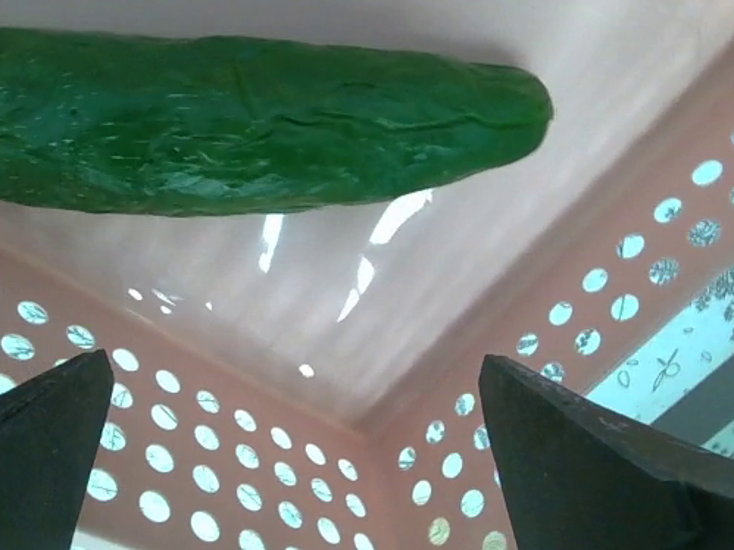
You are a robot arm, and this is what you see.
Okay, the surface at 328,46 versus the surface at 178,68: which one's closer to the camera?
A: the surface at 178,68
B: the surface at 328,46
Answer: A: the surface at 178,68
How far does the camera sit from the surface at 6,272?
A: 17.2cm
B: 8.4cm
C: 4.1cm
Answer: A: 17.2cm
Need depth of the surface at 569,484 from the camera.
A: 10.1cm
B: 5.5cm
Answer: A: 10.1cm
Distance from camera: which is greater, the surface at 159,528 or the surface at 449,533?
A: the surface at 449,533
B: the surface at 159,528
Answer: A: the surface at 449,533
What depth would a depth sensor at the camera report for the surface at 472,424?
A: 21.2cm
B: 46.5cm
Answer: A: 21.2cm
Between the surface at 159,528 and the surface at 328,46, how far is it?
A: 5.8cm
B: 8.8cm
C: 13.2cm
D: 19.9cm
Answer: C: 13.2cm
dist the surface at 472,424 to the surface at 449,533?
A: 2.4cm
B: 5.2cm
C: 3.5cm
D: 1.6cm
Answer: C: 3.5cm
